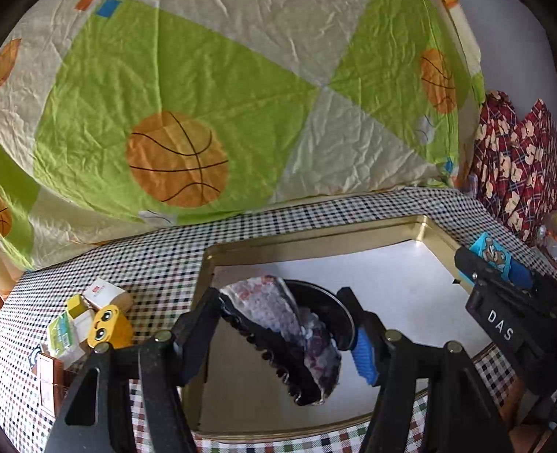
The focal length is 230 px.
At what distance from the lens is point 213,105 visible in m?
0.28

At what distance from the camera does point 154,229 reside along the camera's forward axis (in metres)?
0.37

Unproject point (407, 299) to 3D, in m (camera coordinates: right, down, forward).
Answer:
(0.136, 0.076, 0.199)

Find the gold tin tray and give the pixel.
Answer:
(314, 242)

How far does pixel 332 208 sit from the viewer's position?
15.47 inches

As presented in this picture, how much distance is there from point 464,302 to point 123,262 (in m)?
0.48

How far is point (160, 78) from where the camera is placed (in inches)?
9.12

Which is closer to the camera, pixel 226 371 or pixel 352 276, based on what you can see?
pixel 226 371

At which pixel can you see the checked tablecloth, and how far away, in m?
(163, 255), 0.317 m

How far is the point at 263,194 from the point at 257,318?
28.5cm

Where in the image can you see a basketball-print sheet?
(211,94)

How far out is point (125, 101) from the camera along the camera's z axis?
9.02 inches

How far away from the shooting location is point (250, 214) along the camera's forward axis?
1.319ft

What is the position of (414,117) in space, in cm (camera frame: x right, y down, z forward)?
(27.6, -22.5, 35.5)

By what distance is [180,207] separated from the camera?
33.5cm

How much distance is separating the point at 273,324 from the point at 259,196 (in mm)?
289

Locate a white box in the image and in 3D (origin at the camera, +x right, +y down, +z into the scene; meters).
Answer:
[105, 299], at (-0.213, 0.087, 0.204)

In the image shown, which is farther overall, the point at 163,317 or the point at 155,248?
the point at 155,248

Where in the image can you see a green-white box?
(63, 332)

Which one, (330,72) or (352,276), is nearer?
(352,276)

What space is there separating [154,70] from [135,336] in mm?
344

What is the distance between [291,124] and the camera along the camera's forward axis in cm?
31.8
